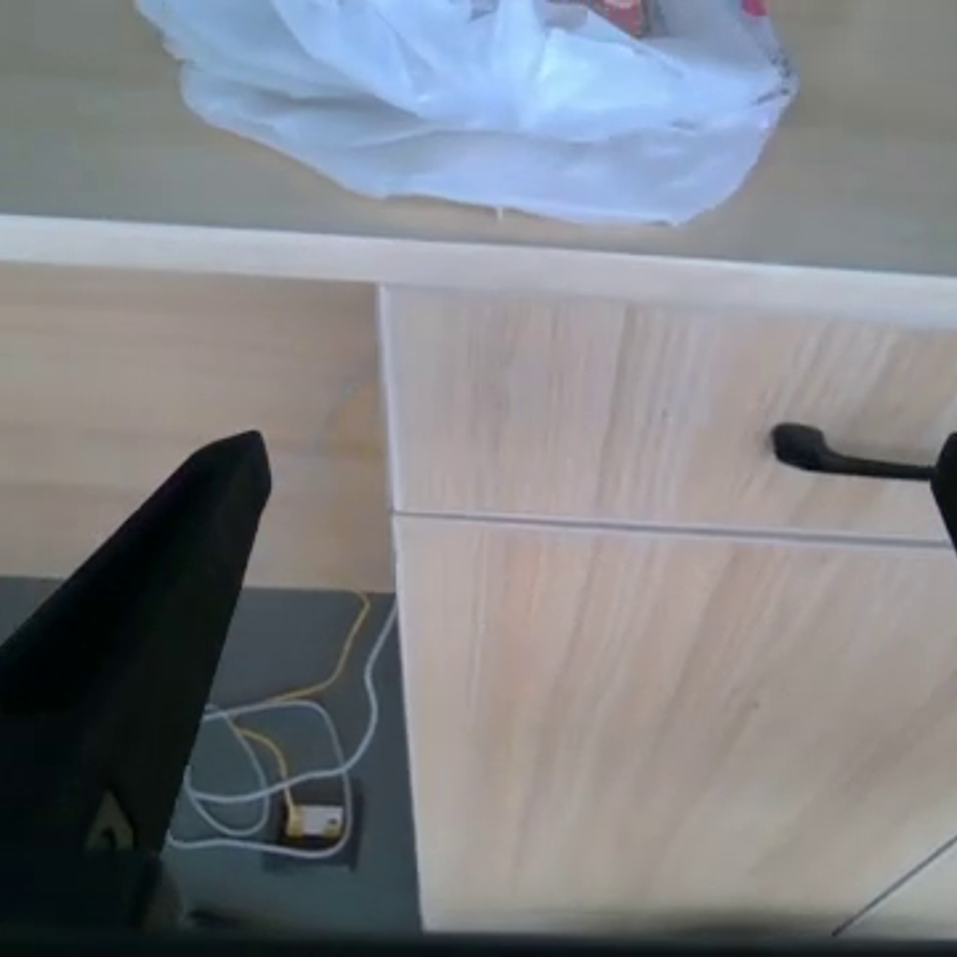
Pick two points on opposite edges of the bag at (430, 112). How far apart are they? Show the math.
Real size ≈ 21.5 cm
Edges: (195, 112), (782, 112)
Apparent size = 782 − 195 = 587 px
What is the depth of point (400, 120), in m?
0.28
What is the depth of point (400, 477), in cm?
37.5
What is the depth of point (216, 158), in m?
0.32
